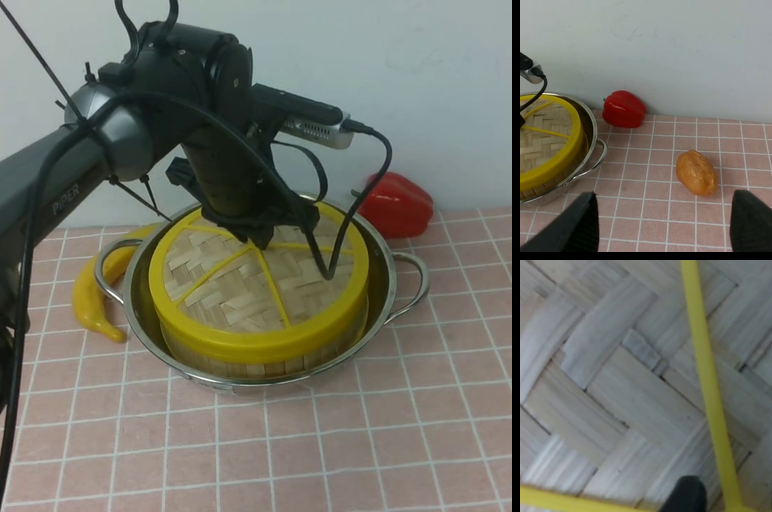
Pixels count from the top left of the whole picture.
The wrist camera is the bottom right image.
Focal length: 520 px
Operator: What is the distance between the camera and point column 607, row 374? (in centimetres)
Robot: 12.7 centimetres
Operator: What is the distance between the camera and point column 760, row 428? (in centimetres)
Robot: 11.9 centimetres
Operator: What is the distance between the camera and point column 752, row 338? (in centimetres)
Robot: 11.9 centimetres
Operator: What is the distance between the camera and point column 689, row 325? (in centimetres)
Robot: 12.3 centimetres
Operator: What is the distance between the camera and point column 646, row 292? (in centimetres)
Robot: 12.7 centimetres
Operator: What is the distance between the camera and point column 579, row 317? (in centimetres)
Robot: 12.9 centimetres
